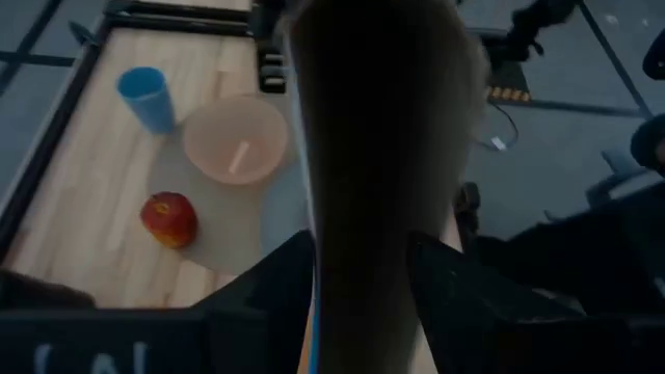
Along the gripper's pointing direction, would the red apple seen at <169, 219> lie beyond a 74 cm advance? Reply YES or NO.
NO.
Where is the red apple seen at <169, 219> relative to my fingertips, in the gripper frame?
Left: 24.5 cm; down: 14.6 cm; forward: 33.6 cm.
